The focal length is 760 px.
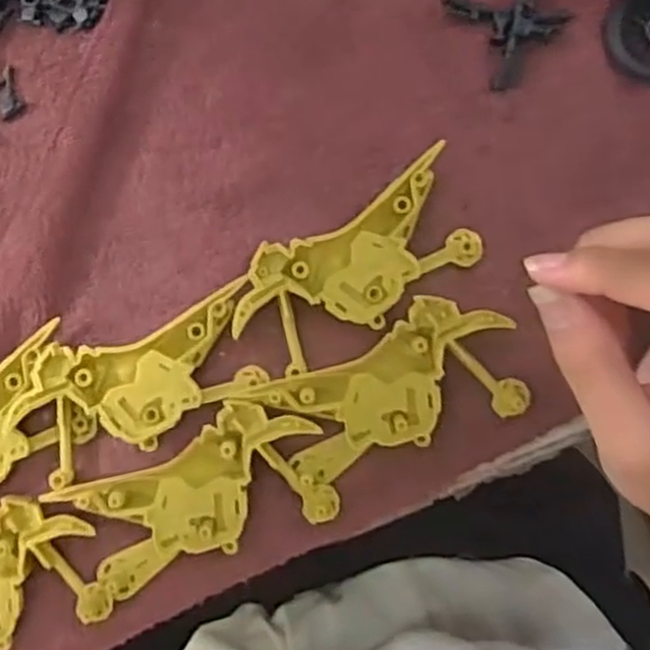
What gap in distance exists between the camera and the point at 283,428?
30.0 centimetres

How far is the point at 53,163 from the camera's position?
29.8 centimetres

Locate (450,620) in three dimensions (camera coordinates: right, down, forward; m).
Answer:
(0.065, 0.152, 0.444)

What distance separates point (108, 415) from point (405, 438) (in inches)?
4.54

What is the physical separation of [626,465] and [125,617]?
19.5cm

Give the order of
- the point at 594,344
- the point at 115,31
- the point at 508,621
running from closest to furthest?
1. the point at 594,344
2. the point at 115,31
3. the point at 508,621

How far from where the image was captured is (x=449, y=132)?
308 millimetres

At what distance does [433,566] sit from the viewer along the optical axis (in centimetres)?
46.1

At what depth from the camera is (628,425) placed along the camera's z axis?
0.848ft

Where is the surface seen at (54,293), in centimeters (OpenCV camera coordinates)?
(-11.1, -1.3, 30.7)

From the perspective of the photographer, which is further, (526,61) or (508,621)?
(508,621)

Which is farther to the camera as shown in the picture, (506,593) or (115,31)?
(506,593)

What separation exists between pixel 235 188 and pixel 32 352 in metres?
0.104

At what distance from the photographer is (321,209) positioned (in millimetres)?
310

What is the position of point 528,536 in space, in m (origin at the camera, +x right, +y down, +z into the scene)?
(0.118, 0.120, 0.489)

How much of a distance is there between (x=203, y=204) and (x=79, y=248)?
2.13 inches

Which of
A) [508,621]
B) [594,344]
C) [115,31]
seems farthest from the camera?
[508,621]

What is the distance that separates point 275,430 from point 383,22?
171 millimetres

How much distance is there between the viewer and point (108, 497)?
306mm

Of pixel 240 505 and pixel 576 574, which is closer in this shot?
pixel 240 505

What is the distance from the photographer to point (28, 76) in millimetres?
306

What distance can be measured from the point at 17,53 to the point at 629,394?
271mm

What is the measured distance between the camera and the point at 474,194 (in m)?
0.309
